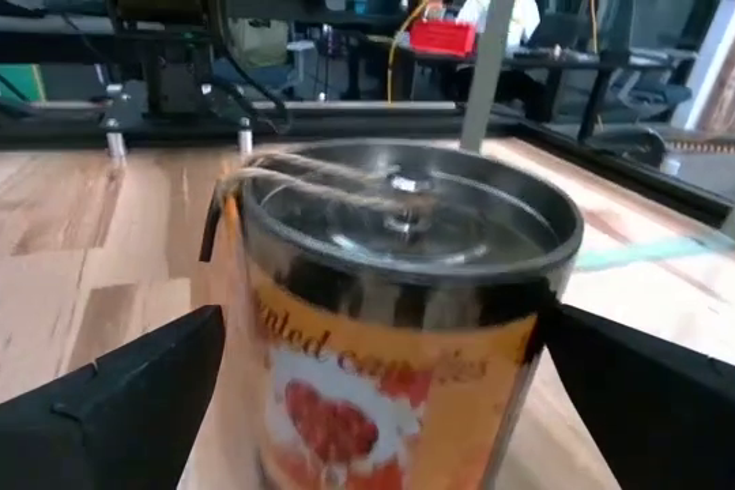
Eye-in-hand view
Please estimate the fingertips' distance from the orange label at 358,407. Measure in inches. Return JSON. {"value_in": 1.2}
